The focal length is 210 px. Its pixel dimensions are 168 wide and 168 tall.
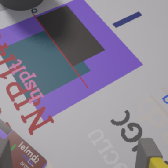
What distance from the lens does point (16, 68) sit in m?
0.197

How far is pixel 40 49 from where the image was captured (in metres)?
0.209

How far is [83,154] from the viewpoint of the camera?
0.543 feet

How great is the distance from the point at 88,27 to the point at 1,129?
13.5 centimetres

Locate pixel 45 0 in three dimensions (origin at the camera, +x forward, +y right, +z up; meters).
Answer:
(0.243, -0.044, 0.095)

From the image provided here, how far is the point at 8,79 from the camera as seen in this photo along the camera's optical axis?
7.49 inches

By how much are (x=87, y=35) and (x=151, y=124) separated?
107 millimetres

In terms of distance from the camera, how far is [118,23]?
0.236 metres

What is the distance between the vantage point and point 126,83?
0.656 feet

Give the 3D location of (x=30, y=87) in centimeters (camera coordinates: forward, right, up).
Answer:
(18.9, -4.8, -0.3)

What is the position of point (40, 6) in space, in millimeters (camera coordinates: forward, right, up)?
(238, -48, 87)

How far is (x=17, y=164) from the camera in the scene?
15.6cm

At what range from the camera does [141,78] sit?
20.4 centimetres

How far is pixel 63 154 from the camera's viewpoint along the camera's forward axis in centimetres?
16.4

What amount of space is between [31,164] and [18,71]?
0.084 meters
